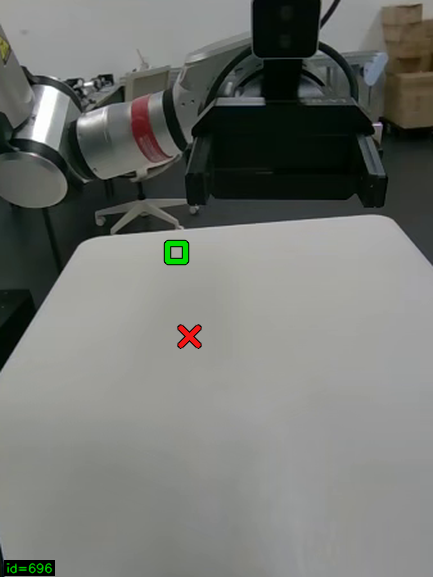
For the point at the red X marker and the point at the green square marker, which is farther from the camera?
The point at the green square marker.
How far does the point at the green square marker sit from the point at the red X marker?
0.347 meters.
